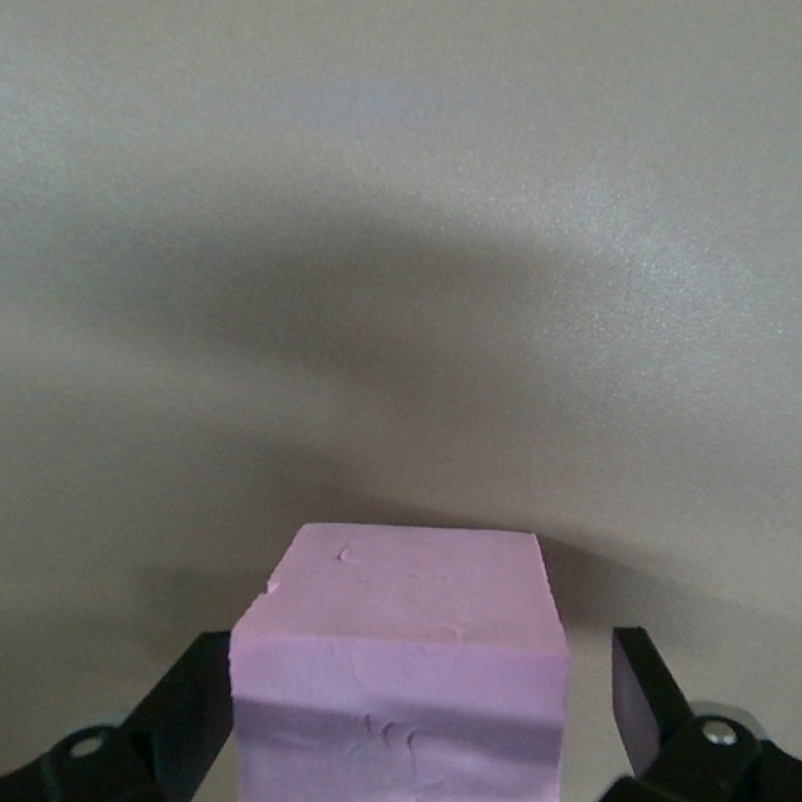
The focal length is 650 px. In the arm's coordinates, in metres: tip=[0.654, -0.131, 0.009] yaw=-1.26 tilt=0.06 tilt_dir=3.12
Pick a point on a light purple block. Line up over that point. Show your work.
Light purple block: pixel (400, 659)
Spot straight below the gripper: (425, 639)
Gap right in the image ≈ -0.001 m
Gap up in the image ≈ 0.019 m, after correcting for the viewing angle (in raw pixels, the point is below the landing spot)
Image right, in the arm's axes = (cos(yaw), sin(yaw)) = (cos(-1.26), sin(-1.26)) = (0.306, -0.952)
Image up, in the arm's axes = (-sin(yaw), cos(yaw)) = (0.952, 0.306)
Move = gap right × image right + gap up × image up = -0.001 × (0.306, -0.952) + 0.019 × (0.952, 0.306) = (0.018, 0.007) m
New position = tip + move = (0.654, -0.131) + (0.018, 0.007) = (0.672, -0.124) m
Length of the move = √(0.018² + 0.007²) = 0.019 m
Lined up before the move (within 0.02 m)? 0.019 < 0.02, so yes
